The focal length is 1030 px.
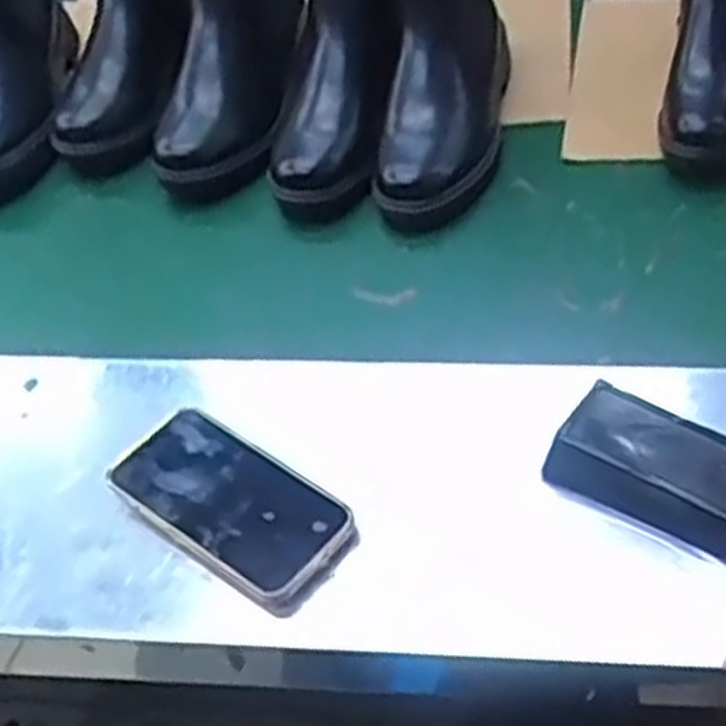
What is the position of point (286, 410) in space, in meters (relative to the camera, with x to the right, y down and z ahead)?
(-0.052, 0.036, 0.752)

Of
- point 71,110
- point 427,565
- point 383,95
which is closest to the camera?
point 427,565

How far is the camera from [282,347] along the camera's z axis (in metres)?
0.883

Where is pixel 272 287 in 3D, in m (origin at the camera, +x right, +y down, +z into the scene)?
(-0.072, -0.059, 0.896)

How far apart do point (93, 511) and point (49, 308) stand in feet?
1.021

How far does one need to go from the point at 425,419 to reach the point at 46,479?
26.2cm

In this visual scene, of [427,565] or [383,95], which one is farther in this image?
[383,95]

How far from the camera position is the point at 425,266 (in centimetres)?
84.6

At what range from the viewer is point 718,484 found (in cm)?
59.3

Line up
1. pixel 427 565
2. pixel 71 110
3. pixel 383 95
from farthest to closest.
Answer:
pixel 71 110
pixel 383 95
pixel 427 565

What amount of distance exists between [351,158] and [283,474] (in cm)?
31.2

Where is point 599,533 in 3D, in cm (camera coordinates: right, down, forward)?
(15.5, 11.1, 65.6)

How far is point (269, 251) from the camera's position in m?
0.911

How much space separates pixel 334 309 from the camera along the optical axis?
86.5cm

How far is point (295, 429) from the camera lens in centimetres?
74.6

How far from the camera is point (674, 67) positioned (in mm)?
833

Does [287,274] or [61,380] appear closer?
[61,380]

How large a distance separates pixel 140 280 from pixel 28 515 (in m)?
0.281

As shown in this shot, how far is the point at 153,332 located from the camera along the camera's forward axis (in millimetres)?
942

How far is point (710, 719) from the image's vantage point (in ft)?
2.008

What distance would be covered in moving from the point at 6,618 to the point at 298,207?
0.401m

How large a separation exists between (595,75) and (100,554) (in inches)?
23.52

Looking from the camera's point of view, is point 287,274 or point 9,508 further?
point 287,274
